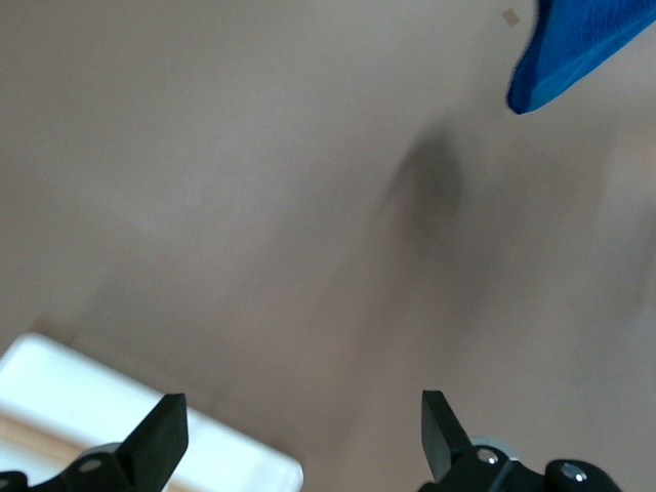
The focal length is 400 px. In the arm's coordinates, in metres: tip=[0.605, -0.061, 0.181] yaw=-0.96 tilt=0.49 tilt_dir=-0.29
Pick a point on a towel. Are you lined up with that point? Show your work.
Towel: pixel (579, 33)
Spot straight below the gripper: (234, 367)
Offset right in the image ≈ 0.180 m
Offset up in the image ≈ 0.216 m
Image right, in the arm's axes = (cos(yaw), sin(yaw)) = (cos(-0.96), sin(-0.96)) = (0.574, -0.819)
Image up, in the arm's axes = (-sin(yaw), cos(yaw)) = (0.819, 0.574)
Move = offset right × image right + offset up × image up = 0.180 × (0.574, -0.819) + 0.216 × (0.819, 0.574) = (0.280, -0.023) m
Goal = tip + move = (0.605, -0.061) + (0.280, -0.023) = (0.885, -0.084) m
Length of the move = √(0.280² + (-0.023)²) = 0.281 m
Lined up (within 0.02 m)? 0.281 ≥ 0.02, so no
